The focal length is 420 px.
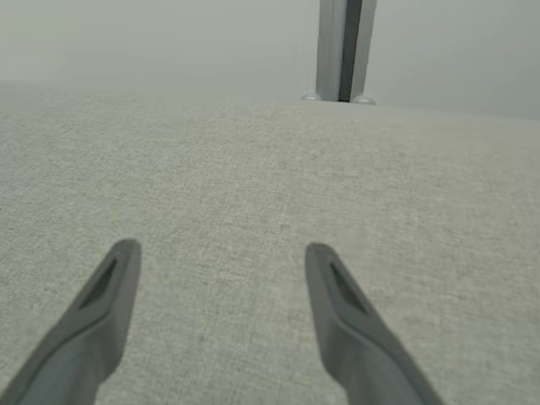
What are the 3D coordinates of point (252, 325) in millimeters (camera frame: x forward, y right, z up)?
(166, -7, -50)

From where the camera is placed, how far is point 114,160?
272mm

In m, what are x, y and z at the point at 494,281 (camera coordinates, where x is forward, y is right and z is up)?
(0.185, 0.095, -0.034)

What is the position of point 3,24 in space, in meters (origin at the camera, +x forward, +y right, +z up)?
(0.710, -0.469, 0.315)

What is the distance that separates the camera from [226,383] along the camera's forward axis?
0.146 meters

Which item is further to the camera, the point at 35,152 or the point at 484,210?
the point at 35,152

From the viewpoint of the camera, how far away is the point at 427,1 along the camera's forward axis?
559 mm

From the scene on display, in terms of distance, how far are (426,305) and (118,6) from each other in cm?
65.8

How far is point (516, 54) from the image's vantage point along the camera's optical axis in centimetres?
56.4

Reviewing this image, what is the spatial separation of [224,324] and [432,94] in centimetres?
55.1

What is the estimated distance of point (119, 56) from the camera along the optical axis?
2.272 ft

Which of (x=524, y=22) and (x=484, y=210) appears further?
(x=524, y=22)

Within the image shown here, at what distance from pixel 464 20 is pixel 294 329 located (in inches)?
21.03

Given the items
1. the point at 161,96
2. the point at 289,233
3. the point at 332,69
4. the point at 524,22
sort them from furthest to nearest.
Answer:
the point at 332,69 > the point at 524,22 > the point at 161,96 > the point at 289,233

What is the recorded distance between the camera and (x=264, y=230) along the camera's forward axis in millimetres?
213

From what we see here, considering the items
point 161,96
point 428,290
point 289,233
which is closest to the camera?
point 428,290

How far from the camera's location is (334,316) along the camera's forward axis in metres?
0.085

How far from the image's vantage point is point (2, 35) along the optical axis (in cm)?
72.2

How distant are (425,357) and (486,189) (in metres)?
0.124

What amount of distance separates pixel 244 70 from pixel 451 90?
0.969 feet

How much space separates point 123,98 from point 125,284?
13.17 inches

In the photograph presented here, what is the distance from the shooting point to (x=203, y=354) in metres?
0.155

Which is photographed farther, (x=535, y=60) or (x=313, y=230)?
(x=535, y=60)
